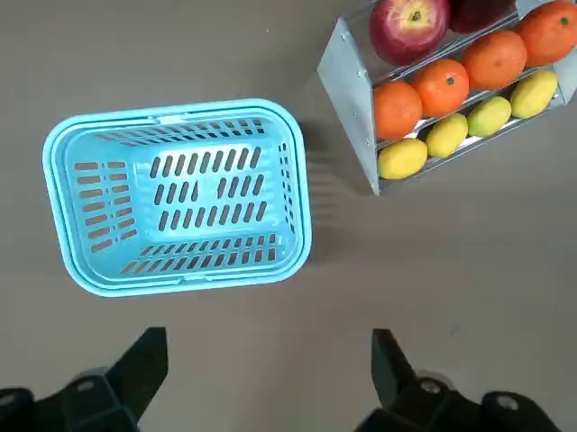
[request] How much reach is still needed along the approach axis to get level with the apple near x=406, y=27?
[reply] 21.8 cm.
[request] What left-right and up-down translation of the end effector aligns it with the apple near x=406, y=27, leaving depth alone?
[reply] That's 11.9 cm to the right and 21.7 cm up.
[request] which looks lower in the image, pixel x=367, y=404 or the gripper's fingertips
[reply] In the image, pixel x=367, y=404 appears lower than the gripper's fingertips.
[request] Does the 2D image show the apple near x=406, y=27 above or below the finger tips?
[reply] The apple near x=406, y=27 appears above the finger tips in the 2D image.
